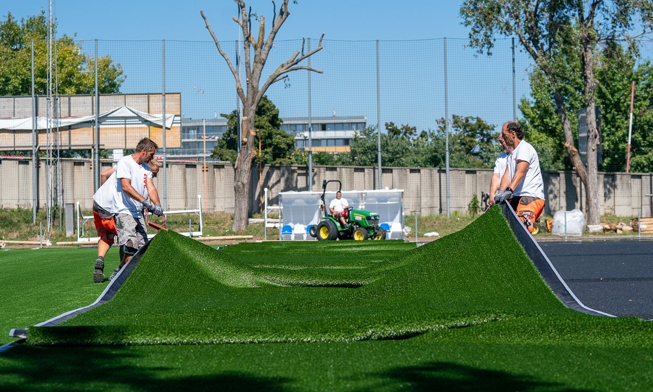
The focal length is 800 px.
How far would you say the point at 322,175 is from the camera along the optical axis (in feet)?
94.6

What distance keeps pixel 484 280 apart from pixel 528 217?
1735mm

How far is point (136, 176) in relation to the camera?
27.0 ft

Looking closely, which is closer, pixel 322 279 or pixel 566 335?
pixel 566 335

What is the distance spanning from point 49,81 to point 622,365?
2358 centimetres

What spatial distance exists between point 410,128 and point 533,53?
27.0 meters

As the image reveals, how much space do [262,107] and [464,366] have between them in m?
34.8

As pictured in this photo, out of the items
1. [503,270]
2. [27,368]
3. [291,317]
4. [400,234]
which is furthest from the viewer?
[400,234]

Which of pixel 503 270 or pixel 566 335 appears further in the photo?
pixel 503 270

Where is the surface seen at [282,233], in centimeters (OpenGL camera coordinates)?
(-116, -99, -2127)

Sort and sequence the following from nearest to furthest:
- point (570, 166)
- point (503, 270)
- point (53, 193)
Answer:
point (503, 270), point (53, 193), point (570, 166)

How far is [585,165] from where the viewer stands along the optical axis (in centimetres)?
2957

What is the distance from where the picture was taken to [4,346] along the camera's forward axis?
427 cm

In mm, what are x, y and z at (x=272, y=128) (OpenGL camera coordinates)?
(-2542, 3186, -37963)

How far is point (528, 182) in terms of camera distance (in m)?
7.71

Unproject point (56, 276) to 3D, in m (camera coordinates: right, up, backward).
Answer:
(-3.05, -0.91, -8.96)

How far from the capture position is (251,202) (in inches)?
1091

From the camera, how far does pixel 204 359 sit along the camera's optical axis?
3.93m

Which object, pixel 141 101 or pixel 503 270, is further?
pixel 141 101

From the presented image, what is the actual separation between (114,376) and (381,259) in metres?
6.76

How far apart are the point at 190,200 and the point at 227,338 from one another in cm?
2280

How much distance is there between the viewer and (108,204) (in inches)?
332

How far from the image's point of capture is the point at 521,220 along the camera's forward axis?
284 inches
